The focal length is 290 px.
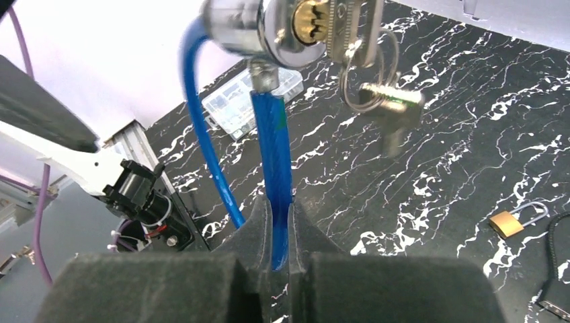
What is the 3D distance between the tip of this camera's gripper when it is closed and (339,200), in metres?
0.35

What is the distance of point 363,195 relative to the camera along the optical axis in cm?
47.3

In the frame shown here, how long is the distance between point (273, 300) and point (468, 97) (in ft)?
1.90

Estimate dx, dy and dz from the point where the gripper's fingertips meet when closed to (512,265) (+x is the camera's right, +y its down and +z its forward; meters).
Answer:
(0.289, 0.109, 0.215)

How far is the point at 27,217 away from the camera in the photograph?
2.230 ft

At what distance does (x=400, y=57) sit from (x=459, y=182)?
1.041 ft

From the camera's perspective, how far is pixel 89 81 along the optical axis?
0.65 m

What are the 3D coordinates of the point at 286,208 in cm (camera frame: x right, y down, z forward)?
(0.0, 1.9, 12.5)

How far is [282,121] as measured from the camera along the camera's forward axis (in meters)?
0.12

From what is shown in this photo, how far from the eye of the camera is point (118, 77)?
0.68 metres

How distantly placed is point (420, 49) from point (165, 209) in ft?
2.01

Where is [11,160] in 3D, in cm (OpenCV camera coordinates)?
(-60.8, -0.9, 64.1)

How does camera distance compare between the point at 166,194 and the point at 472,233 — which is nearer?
the point at 472,233

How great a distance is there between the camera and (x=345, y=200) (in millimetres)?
478

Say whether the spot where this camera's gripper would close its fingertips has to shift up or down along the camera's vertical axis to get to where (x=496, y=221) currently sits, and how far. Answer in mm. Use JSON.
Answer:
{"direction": "down", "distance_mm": 57}

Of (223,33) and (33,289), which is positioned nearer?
(223,33)

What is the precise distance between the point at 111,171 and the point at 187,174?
186 millimetres

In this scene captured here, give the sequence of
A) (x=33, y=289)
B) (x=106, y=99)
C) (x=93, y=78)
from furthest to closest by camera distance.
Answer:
(x=106, y=99) > (x=93, y=78) > (x=33, y=289)

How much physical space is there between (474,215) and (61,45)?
0.80 metres

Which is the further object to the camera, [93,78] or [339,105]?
[93,78]

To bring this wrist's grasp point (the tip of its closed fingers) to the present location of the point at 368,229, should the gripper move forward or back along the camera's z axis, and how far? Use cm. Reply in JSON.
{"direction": "forward", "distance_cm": 29.2}

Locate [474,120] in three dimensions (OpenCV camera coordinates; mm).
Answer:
(322, -74, 492)

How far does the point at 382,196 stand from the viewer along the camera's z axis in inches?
18.25

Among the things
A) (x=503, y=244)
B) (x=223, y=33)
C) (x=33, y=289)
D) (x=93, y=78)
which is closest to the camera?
(x=223, y=33)

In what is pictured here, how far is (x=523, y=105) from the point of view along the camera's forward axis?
18.95 inches

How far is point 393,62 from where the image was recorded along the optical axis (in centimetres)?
60.8
